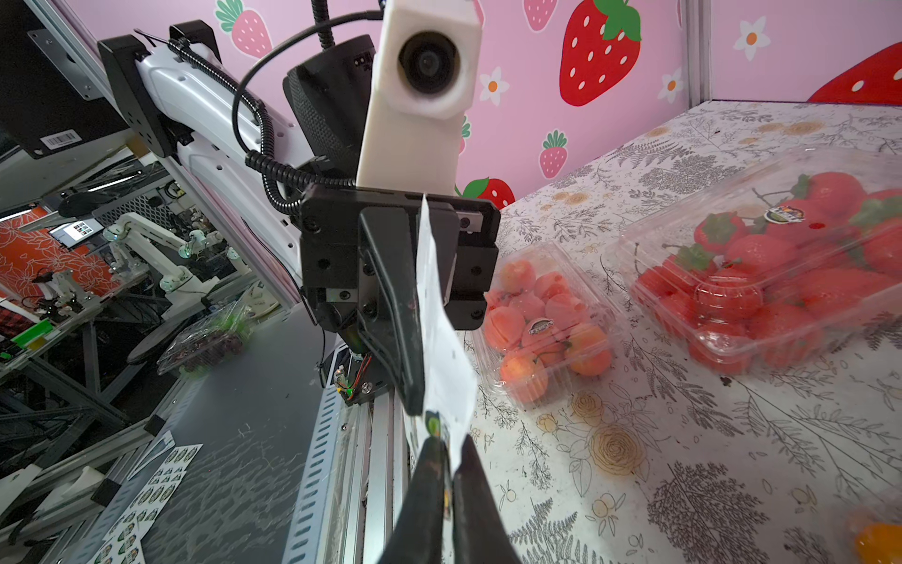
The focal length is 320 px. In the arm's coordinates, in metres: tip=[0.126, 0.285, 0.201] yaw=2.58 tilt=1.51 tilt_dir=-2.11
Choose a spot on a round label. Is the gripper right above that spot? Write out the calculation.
Round label: at (783, 214)
Spot straight below the gripper: (447, 456)
Gap right in the picture ≈ 0.245 m
Gap up in the picture ≈ 0.182 m
Picture right, in the arm's axes = (cos(yaw), sin(yaw)) = (cos(2.58), sin(2.58)) = (-0.846, 0.533)
Picture up, in the arm's axes = (-sin(yaw), cos(yaw)) = (-0.533, -0.846)
Move = gap right · picture right + gap up · picture up = 0.245 · (-0.846, 0.533) + 0.182 · (-0.533, -0.846) = (-0.304, -0.023) m
Goal = tip + move = (0.126, 0.285) + (-0.304, -0.023) = (-0.178, 0.262) m
Length of the move = √((-0.304)² + (-0.023)²) = 0.305 m
Lined up (within 0.02 m)? 0.305 ≥ 0.02, so no
